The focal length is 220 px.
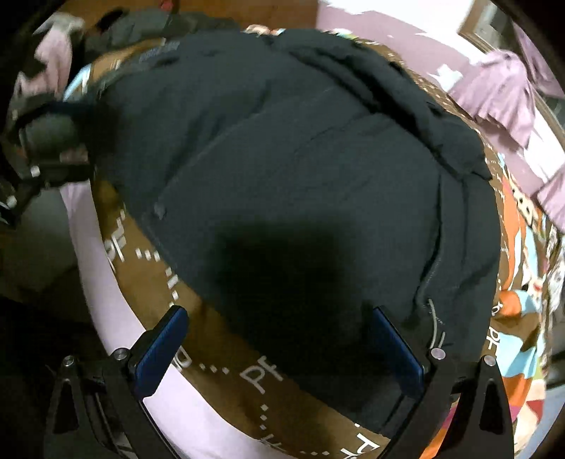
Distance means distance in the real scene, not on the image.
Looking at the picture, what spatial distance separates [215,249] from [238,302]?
0.113ft

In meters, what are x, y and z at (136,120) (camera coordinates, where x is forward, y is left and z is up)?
(0.126, 0.117, 0.103)

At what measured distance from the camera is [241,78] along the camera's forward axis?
0.15 m

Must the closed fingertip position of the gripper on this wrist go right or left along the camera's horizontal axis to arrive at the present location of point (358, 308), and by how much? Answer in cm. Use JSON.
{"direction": "right", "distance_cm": 4.6}

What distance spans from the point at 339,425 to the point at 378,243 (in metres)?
0.14

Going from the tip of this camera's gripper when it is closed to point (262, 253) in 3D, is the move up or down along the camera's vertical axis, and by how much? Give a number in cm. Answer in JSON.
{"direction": "up", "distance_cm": 3.2}

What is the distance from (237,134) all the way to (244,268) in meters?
0.10

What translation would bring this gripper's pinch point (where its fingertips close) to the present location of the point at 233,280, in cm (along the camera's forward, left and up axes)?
(-0.4, 2.8, 1.6)

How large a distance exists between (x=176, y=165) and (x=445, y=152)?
0.31 m

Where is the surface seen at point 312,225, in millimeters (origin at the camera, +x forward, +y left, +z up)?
(133, -21, 13)

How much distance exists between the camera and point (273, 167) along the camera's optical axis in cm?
15.1

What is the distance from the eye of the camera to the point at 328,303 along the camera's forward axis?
0.12 m

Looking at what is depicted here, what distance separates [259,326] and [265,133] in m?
0.14

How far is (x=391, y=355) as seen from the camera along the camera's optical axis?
8.1cm

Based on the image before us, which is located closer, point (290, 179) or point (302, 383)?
point (302, 383)

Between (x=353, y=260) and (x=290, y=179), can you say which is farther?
(x=290, y=179)

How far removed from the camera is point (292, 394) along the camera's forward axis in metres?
0.12

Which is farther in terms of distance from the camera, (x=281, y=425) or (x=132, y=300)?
(x=132, y=300)

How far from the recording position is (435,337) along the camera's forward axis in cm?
11.2

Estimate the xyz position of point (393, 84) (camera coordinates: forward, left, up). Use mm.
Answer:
(205, -158, 224)

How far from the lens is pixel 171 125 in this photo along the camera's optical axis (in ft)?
0.43

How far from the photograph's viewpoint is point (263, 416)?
11.9 centimetres

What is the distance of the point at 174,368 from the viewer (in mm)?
130

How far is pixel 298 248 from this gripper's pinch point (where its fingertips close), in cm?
3.7

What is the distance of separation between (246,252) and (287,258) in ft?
0.08
